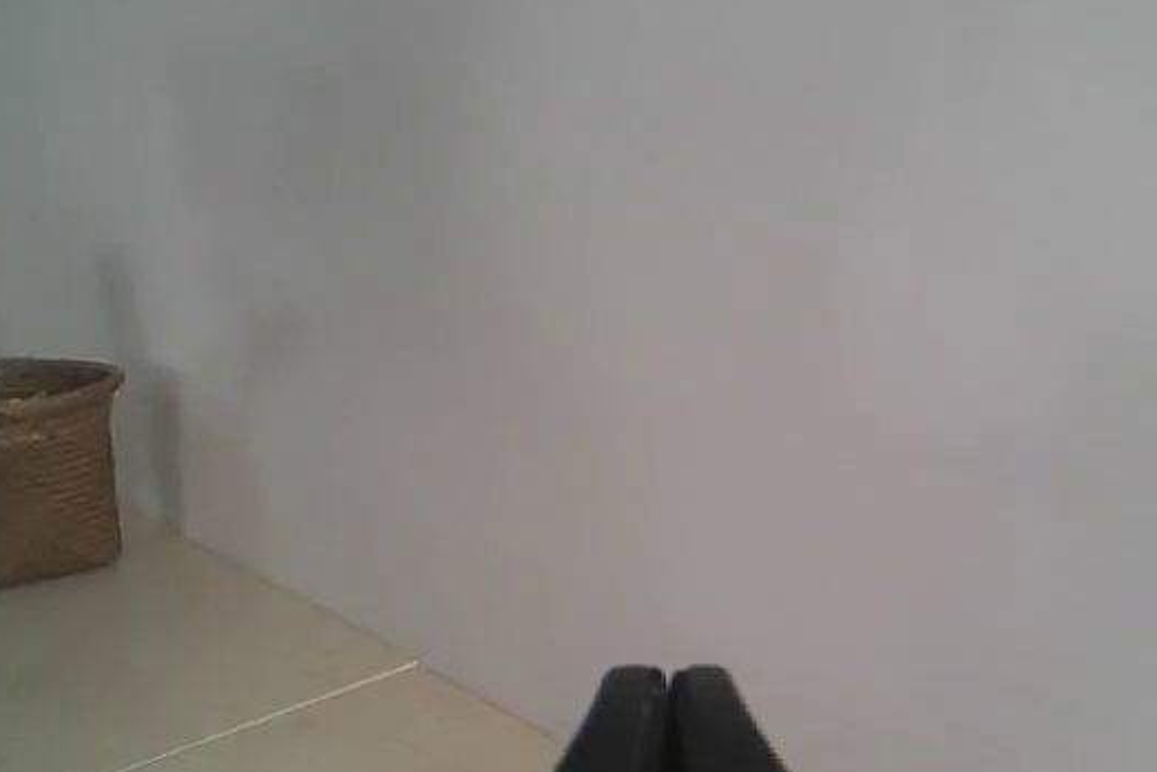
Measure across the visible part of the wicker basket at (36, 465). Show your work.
Actual span ≈ 22.7 cm
Edges: (38, 359), (38, 580)
Apparent span = 580 − 359 = 221 px
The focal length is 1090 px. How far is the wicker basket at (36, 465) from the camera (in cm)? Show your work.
Depth = focal length × actual span / apparent span = 1090 × 22.7 / 221 = 112.0 cm
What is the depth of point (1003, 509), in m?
0.54
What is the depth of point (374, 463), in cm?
90.3
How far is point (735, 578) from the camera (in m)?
0.68
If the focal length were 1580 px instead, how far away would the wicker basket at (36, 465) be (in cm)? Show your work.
Depth = focal length × actual span / apparent span = 1580 × 22.7 / 221 = 162.3 cm
